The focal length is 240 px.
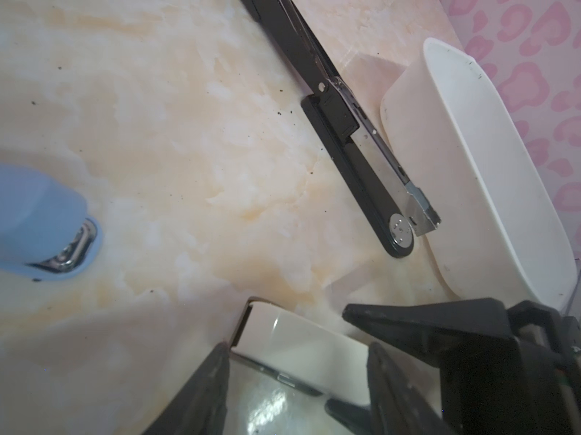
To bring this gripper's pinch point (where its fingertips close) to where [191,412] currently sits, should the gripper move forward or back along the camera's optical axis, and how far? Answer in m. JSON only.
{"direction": "back", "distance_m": 0.031}

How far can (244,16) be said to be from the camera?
20.6 centimetres

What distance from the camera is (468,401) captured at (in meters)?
0.13

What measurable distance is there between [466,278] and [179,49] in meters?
0.28

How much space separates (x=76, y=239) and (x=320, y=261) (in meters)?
0.13

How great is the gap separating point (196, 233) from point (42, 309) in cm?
6.4

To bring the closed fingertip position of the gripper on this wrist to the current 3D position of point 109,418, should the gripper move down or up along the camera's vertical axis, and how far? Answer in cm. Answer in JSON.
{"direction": "down", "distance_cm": 2.3}

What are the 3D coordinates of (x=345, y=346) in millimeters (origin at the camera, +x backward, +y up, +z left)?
(-108, -54, -25)

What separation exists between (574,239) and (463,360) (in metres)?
0.60

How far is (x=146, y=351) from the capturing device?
0.356ft

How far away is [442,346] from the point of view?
0.14 meters

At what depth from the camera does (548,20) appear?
45.8 centimetres

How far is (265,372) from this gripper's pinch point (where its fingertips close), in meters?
0.04

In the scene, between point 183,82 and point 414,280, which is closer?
point 183,82

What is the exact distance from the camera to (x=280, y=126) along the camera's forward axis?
188 mm

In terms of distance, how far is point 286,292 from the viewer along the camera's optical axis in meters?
0.15

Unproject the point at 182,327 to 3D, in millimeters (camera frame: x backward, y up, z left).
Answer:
(-118, -49, 51)

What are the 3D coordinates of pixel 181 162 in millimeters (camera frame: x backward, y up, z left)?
(-142, 30, 62)

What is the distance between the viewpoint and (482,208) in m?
0.18

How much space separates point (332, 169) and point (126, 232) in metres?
0.15

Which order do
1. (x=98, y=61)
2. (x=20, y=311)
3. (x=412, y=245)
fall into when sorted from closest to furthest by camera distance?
1. (x=20, y=311)
2. (x=98, y=61)
3. (x=412, y=245)

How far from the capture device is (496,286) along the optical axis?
7.35 inches

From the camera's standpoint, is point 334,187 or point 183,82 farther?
point 334,187

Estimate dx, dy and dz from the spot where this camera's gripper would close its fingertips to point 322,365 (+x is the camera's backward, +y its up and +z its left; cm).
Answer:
(-1.0, -0.9, -1.2)

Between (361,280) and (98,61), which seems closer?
(98,61)

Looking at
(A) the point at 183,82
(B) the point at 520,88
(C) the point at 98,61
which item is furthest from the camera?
(B) the point at 520,88

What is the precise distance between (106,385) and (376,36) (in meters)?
0.41
